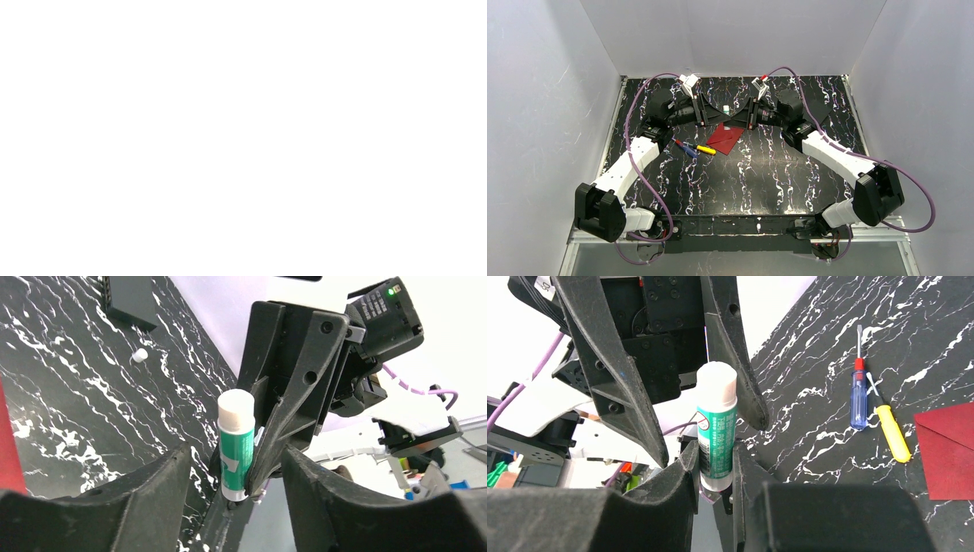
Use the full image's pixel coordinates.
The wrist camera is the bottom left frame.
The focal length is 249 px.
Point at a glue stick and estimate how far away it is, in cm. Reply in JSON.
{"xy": [235, 443], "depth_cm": 12.9}
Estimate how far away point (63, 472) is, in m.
0.33
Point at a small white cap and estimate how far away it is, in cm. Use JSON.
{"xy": [139, 355], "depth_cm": 47.5}
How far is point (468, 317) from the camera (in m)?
0.56
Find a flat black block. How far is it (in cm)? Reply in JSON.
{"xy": [132, 300], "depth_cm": 49.4}
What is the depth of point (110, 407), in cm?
41.0
